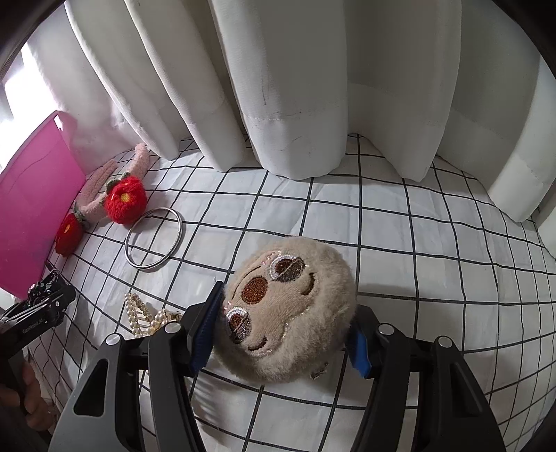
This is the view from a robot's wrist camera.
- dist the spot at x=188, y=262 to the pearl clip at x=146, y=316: 0.060 meters
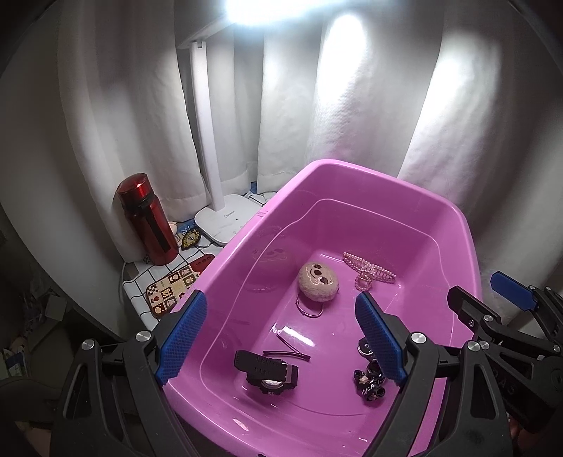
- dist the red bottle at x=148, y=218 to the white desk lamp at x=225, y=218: 0.185 meters
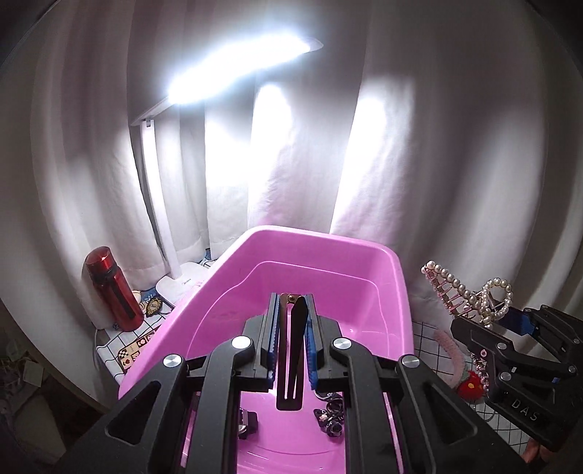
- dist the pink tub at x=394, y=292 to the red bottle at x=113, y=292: 0.479 meters
